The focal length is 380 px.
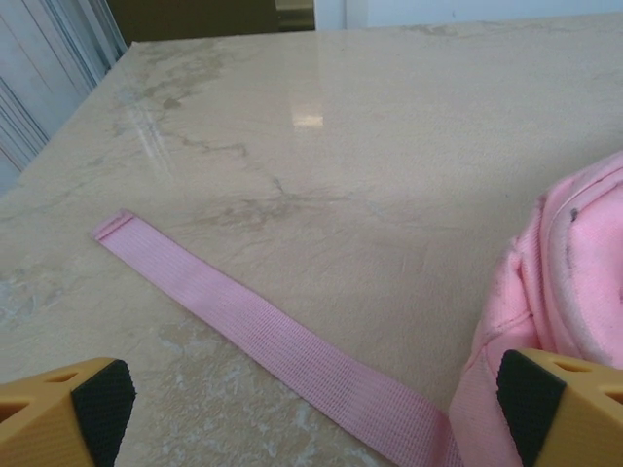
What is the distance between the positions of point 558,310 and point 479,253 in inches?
3.76

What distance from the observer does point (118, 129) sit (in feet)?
1.015

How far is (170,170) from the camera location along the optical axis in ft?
0.877

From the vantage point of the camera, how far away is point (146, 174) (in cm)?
26.7

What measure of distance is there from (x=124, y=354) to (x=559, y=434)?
17.4 cm

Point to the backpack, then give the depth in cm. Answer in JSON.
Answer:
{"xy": [574, 282], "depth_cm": 10.6}

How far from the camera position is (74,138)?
307 mm

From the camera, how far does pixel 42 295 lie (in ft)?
0.679

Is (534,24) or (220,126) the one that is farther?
(534,24)

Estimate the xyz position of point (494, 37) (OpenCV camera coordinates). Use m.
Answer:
(0.172, -0.179, 0.347)

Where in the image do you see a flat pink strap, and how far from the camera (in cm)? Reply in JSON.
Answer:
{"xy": [263, 331], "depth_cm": 17.9}

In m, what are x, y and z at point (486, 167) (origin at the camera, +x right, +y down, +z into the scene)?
(0.112, -0.040, 0.236)

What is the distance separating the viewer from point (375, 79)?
31.9cm

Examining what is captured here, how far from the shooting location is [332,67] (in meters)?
0.341

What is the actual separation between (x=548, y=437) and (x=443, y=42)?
360mm

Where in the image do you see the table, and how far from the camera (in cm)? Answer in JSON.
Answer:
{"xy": [321, 146], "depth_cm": 26.7}

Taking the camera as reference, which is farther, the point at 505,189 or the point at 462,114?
the point at 462,114

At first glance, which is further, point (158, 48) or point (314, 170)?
point (158, 48)

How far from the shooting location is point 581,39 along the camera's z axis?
329 mm

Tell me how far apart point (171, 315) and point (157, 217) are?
7.4cm
